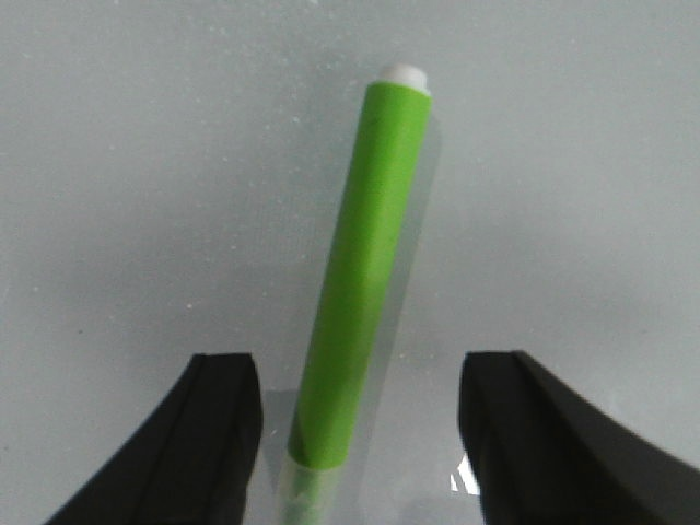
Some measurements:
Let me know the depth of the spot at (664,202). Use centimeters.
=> 13.3 centimeters
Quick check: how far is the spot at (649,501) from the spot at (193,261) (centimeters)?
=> 11.5 centimeters
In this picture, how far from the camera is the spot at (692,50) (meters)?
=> 0.131 meters
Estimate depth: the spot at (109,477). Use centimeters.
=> 7.6 centimeters
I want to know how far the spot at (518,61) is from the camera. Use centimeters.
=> 13.5 centimeters
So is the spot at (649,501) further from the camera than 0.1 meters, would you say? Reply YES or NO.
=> NO
